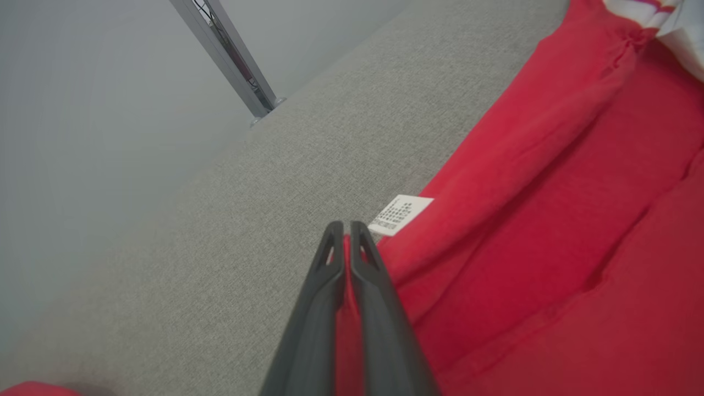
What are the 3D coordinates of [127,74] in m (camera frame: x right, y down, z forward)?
(-0.381, -0.230, 0.441)

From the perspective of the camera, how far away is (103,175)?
49.3 centimetres

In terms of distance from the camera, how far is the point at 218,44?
1.656ft

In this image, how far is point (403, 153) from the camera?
0.217 meters

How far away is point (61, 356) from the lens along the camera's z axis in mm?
228

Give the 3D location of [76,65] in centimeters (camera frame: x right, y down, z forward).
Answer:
(-43.2, -22.5, 39.6)

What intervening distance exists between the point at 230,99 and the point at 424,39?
0.423 metres

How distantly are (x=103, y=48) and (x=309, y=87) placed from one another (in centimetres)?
35.0

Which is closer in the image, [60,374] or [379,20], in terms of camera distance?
[60,374]

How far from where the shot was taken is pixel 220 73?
52.7 centimetres

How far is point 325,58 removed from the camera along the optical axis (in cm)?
64.4

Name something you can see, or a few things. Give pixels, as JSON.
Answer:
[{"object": "garment", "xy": [550, 231]}, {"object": "label", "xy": [399, 214]}]

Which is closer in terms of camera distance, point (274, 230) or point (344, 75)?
point (274, 230)

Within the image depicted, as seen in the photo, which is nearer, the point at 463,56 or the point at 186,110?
the point at 463,56

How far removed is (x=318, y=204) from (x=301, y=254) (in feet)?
0.142

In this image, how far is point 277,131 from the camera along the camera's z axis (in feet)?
1.030

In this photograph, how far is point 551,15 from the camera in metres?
0.257

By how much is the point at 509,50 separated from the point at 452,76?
0.057 metres
